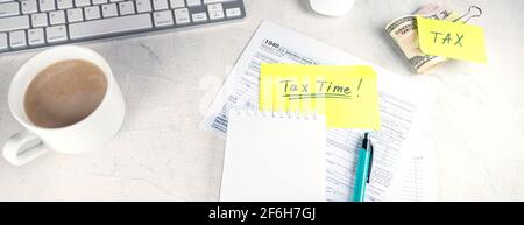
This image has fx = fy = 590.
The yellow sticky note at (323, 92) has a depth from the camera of 25 inches.
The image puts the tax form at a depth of 25 inches.
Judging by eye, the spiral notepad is 24 inches from the camera.
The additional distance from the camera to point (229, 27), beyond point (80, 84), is 4 inches.
